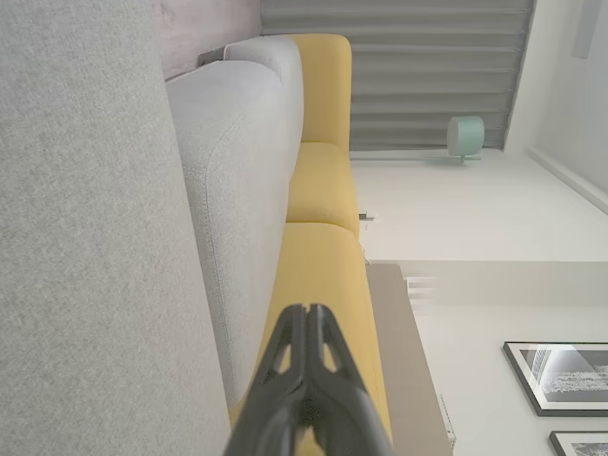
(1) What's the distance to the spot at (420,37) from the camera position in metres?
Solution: ~3.59 m
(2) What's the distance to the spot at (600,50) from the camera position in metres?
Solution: ~3.08 m
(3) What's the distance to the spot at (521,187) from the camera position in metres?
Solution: ~3.11 m
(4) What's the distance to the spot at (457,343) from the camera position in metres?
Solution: ~1.99 m
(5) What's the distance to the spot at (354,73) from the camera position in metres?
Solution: ~3.73 m
